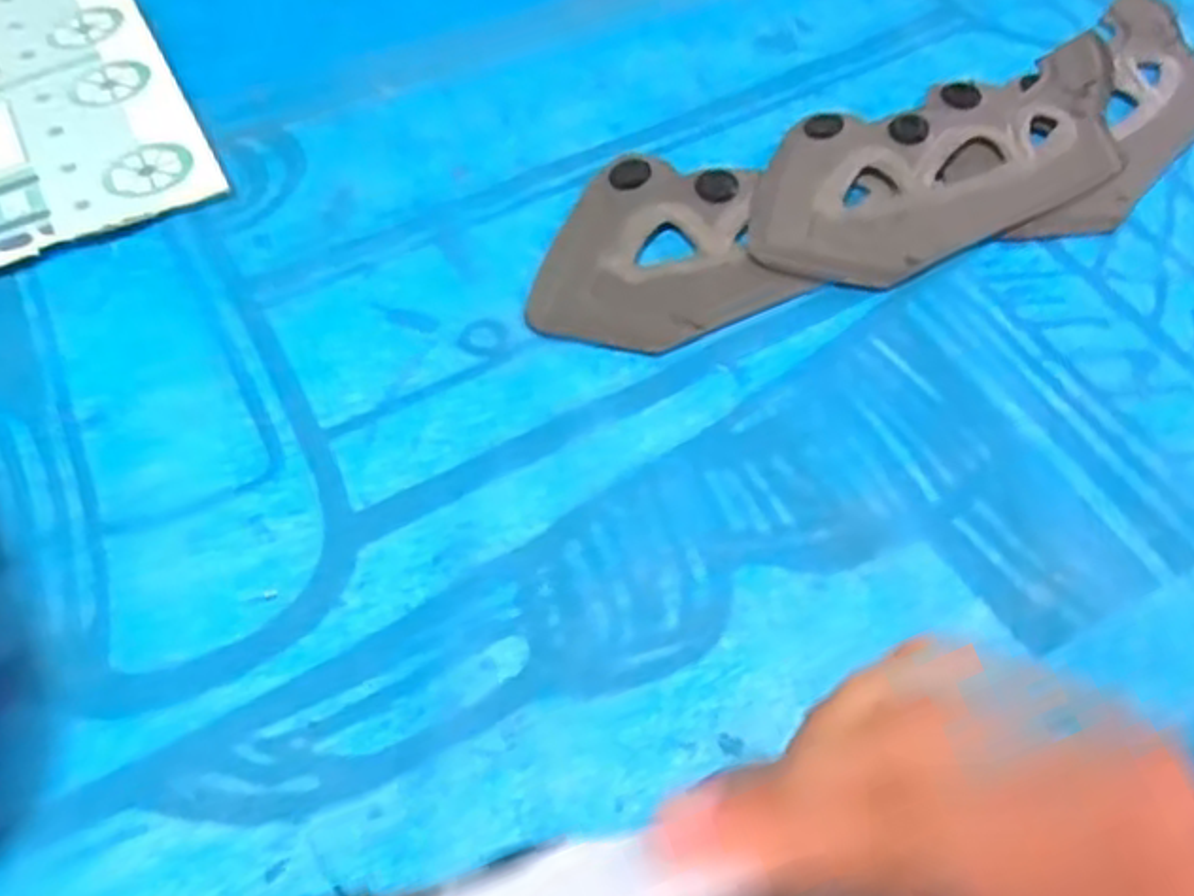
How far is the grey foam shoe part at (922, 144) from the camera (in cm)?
52.7
